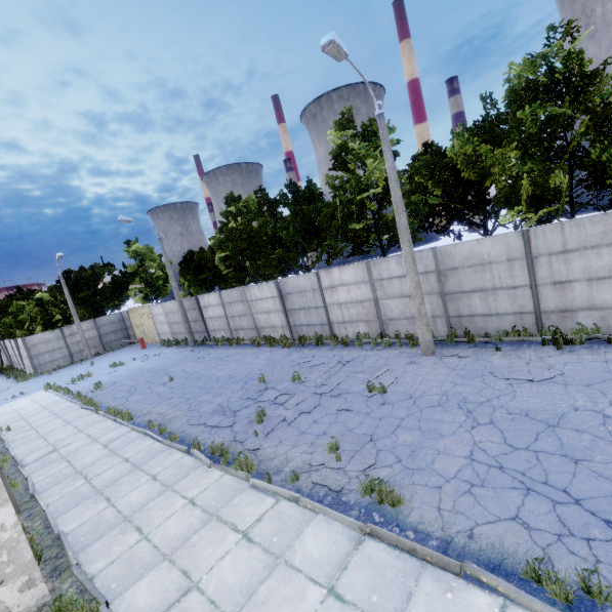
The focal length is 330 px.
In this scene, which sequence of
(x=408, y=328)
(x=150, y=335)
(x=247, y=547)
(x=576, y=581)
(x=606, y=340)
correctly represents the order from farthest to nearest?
1. (x=150, y=335)
2. (x=408, y=328)
3. (x=606, y=340)
4. (x=247, y=547)
5. (x=576, y=581)

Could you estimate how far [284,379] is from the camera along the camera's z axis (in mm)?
13377

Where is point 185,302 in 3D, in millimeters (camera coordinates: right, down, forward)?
(-9603, -275, 26219)

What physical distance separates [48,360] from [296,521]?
115 feet

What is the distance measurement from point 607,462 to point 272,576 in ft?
19.2

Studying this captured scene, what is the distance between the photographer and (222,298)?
22911mm

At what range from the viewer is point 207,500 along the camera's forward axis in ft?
23.7

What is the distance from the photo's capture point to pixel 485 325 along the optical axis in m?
12.2

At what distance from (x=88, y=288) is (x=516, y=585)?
39.5 meters

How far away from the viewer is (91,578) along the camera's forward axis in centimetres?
596

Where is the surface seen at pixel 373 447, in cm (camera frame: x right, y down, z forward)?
(154, 320, 744)

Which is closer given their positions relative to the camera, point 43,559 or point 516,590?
point 516,590

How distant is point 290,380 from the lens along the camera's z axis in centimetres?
1310

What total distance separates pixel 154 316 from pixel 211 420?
75.1 feet

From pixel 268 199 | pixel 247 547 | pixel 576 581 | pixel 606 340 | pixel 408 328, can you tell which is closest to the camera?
pixel 576 581

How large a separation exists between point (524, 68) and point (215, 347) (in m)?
21.8

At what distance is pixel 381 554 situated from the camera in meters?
4.98

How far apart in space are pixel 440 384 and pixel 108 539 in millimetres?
8860

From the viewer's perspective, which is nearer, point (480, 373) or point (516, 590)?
point (516, 590)

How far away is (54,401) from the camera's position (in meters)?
19.6

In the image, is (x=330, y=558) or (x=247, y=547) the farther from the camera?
(x=247, y=547)

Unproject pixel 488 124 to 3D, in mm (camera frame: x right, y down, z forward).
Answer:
(7880, -7845, 13974)

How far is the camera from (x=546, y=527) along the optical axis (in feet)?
15.5
